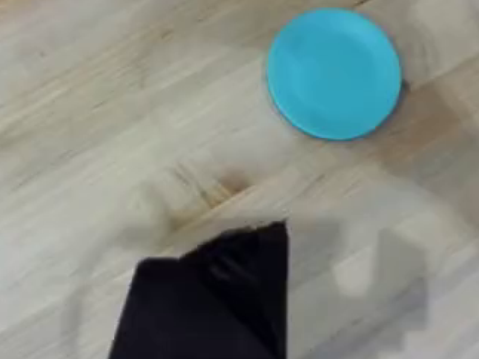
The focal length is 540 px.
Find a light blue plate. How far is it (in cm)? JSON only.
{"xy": [332, 66], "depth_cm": 46.0}
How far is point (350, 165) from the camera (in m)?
0.455
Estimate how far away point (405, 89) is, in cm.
47.0
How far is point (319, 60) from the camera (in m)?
0.459
